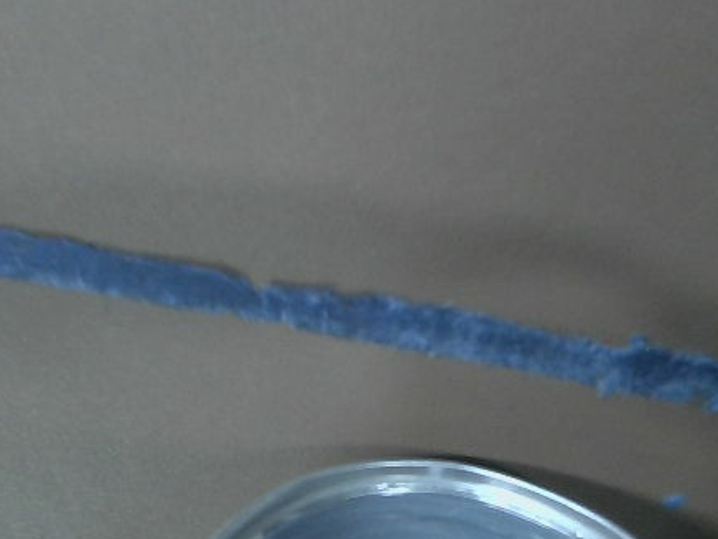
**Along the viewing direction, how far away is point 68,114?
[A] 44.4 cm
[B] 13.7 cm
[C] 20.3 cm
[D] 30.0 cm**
B

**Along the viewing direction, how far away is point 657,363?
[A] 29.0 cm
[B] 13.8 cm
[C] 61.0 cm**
B

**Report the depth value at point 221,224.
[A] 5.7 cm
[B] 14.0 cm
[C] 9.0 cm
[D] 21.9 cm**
B

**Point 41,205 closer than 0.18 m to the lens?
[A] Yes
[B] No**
A

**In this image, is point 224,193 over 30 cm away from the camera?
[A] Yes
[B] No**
B

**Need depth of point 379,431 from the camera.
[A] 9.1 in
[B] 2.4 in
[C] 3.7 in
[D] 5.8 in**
D

